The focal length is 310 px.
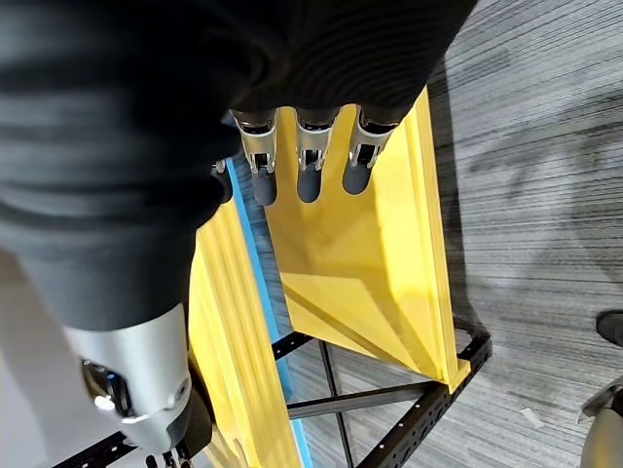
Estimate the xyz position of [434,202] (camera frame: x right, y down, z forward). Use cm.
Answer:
(21.2, -7.2, 47.4)

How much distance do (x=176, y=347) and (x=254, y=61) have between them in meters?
0.063

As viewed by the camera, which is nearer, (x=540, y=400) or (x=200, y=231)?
(x=200, y=231)

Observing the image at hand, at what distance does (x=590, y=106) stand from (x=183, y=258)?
0.622 meters

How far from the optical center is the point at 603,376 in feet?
1.692

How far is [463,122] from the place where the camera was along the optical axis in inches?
22.22

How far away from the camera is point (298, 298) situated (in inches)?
31.22

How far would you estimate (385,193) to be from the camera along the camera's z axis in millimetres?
505

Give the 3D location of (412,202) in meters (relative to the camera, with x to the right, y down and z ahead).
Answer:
(0.177, -0.071, 0.472)

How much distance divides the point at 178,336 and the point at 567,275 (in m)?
0.657

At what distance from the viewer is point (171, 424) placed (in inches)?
3.38

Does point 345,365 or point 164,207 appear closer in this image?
point 164,207

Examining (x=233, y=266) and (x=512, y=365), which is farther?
(x=512, y=365)

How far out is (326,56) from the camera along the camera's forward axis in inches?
2.56

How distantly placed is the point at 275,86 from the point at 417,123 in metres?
0.426

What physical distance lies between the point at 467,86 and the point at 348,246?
13.81 inches

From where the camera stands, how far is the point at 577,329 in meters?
0.526

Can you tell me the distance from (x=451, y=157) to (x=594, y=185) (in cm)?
21.8

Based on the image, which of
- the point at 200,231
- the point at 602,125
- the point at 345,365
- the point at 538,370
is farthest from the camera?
the point at 345,365

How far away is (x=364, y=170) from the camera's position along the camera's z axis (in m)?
0.153

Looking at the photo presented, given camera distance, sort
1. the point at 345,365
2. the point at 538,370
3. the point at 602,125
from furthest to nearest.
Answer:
the point at 345,365 → the point at 538,370 → the point at 602,125

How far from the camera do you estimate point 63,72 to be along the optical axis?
0.038m

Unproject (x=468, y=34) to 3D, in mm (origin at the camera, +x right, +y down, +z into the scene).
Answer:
(292, -364, 522)
